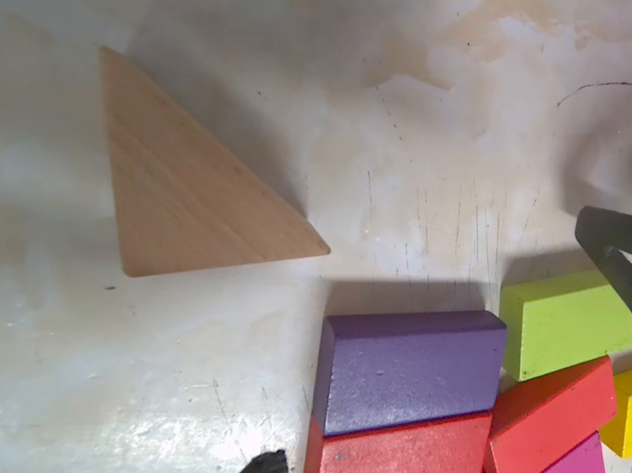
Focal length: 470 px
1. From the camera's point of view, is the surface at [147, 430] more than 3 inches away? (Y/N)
Y.
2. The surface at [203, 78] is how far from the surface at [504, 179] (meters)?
0.097 meters.
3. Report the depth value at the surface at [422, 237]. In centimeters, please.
15.2 centimeters.
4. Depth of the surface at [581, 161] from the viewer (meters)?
0.158 meters.
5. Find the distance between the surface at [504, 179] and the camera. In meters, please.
0.153 meters.
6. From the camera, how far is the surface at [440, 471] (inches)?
6.2 inches.
